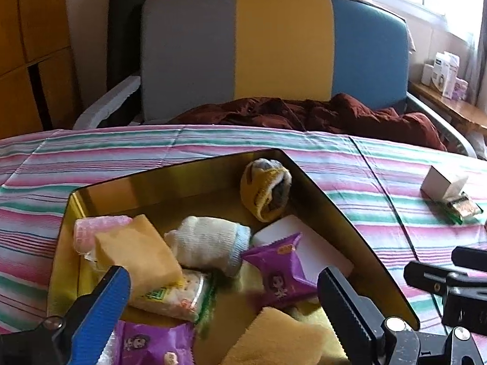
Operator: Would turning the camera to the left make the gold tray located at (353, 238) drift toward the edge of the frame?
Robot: Yes
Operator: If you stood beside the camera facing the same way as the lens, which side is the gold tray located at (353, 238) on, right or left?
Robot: Right
